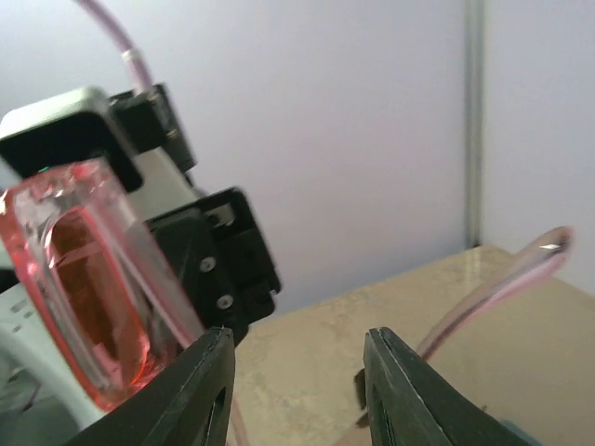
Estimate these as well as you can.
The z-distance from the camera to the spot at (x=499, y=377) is 548 millimetres.
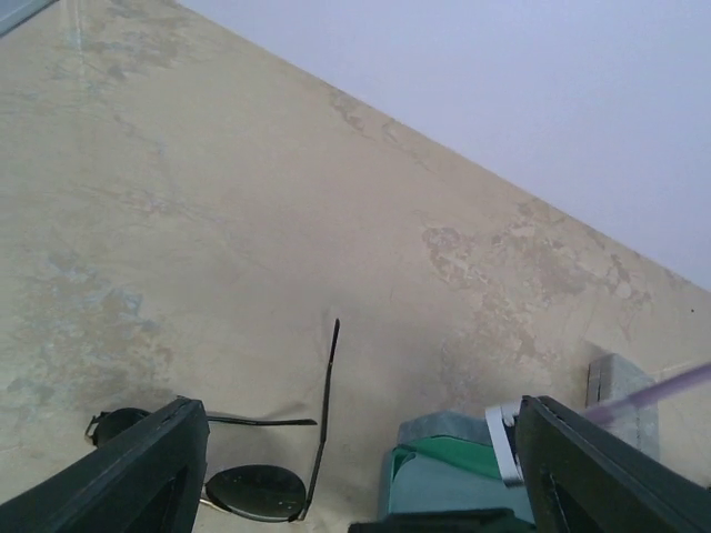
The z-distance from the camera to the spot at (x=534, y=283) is 534 millimetres.
